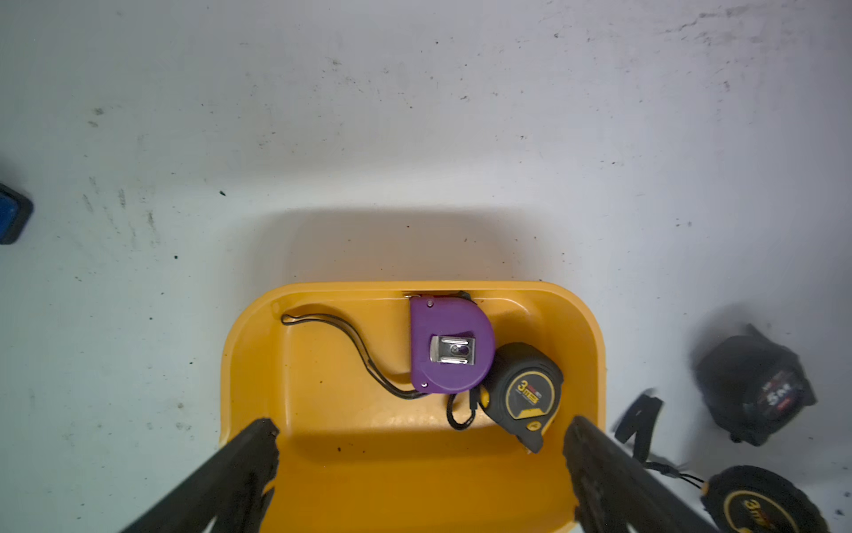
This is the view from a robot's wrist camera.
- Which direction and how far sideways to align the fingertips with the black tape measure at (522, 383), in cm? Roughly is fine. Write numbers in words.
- Right eight centimetres
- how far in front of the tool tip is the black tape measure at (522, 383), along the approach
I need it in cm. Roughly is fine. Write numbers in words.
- Ten centimetres
